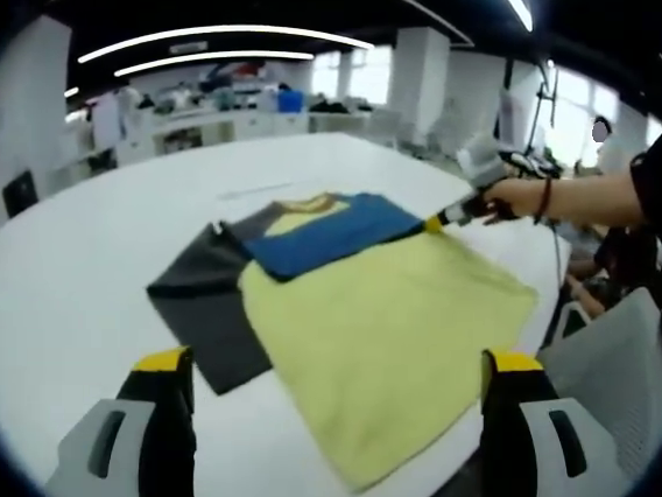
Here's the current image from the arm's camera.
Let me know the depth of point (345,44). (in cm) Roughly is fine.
464 cm

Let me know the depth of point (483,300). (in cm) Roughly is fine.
29 cm

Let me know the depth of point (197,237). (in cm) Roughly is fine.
35 cm

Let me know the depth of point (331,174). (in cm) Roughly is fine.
65 cm

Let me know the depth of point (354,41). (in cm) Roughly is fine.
422 cm

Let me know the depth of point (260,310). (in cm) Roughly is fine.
26 cm

